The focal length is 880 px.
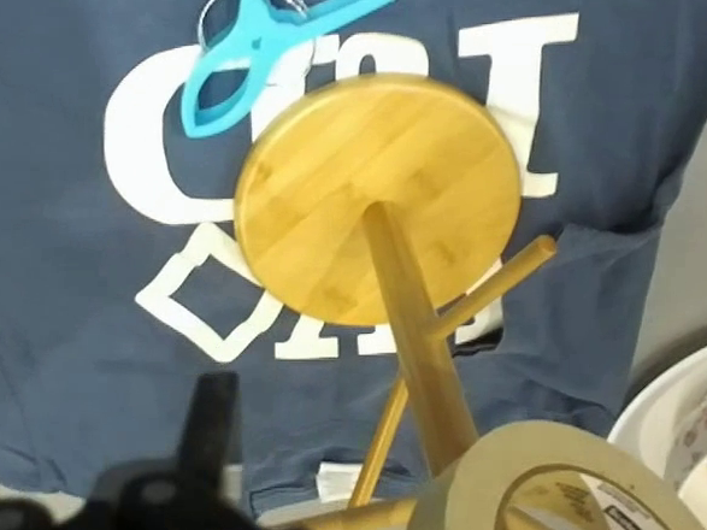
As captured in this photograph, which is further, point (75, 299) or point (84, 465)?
point (84, 465)

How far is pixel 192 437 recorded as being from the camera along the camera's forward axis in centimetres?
13.0

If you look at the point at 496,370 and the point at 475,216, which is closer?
the point at 475,216

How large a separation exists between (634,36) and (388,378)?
0.884 ft

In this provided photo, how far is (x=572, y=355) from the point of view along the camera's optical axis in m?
0.586

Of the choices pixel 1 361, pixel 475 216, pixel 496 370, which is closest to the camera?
pixel 475 216

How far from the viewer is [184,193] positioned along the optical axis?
50.3 cm

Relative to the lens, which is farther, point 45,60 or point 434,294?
point 434,294

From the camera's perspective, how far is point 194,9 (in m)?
0.442

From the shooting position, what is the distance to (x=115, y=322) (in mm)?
552

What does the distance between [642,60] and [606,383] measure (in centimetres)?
22.3

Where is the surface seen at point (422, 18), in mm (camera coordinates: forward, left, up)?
(459, -35, 126)

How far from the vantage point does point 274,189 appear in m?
0.491

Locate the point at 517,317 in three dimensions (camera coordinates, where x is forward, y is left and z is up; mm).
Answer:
(567, -103, -34)

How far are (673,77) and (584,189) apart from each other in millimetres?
76

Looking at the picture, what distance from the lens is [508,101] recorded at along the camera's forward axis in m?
0.489

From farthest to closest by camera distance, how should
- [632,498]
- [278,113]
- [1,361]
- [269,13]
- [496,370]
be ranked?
[496,370]
[1,361]
[278,113]
[269,13]
[632,498]

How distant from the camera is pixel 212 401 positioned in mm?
141

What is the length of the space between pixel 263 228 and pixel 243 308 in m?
0.076

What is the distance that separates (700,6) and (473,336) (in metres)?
0.234

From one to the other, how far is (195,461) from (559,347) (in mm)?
485

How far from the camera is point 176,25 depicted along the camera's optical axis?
1.461 feet

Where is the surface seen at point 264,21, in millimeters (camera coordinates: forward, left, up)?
(431, 44, 119)
